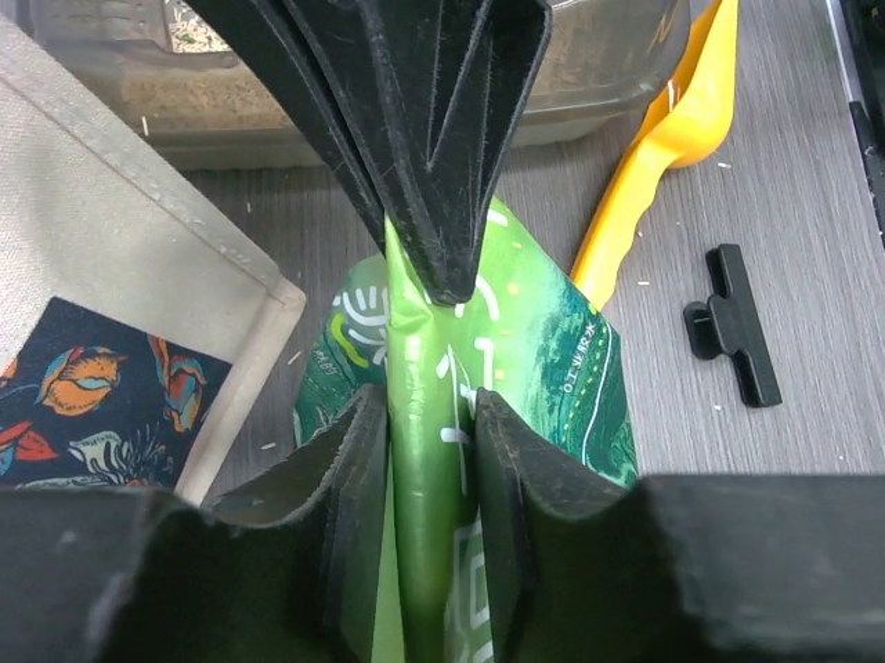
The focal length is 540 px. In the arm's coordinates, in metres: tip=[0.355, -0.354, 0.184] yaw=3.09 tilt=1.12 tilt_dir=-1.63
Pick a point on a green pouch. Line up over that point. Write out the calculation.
Green pouch: pixel (527, 341)
Spot straight below the gripper: (431, 400)
Offset right in the picture ≈ 0.030 m
Offset up in the picture ≈ 0.021 m
Picture right, in the arm's axes = (cos(yaw), sin(yaw)) = (cos(3.09), sin(3.09)) = (-0.999, 0.052)
Picture up, in the arm's axes = (-sin(yaw), cos(yaw)) = (-0.052, -0.999)
Move = offset right × picture right + offset up × picture up = 0.030 × (-0.999, 0.052) + 0.021 × (-0.052, -0.999) = (-0.031, -0.019) m
Goal = tip + move = (0.355, -0.354) + (-0.031, -0.019) = (0.324, -0.373) m
Distance to move = √((-0.031)² + (-0.019)²) = 0.036 m
Already lined up (within 0.02 m)? 0.036 ≥ 0.02, so no
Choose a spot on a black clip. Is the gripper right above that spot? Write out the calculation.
Black clip: pixel (723, 325)
Spot straight below the gripper: (431, 400)
Offset right in the picture ≈ 0.168 m
Offset up in the picture ≈ 0.061 m
Picture right, in the arm's axes = (cos(yaw), sin(yaw)) = (cos(3.09), sin(3.09)) = (-0.999, 0.052)
Picture up, in the arm's axes = (-sin(yaw), cos(yaw)) = (-0.052, -0.999)
Move = offset right × picture right + offset up × picture up = 0.168 × (-0.999, 0.052) + 0.061 × (-0.052, -0.999) = (-0.171, -0.052) m
Goal = tip + move = (0.355, -0.354) + (-0.171, -0.052) = (0.184, -0.406) m
Distance to move = √((-0.171)² + (-0.052)²) = 0.179 m
Lined up (within 0.02 m)? 0.179 ≥ 0.02, so no
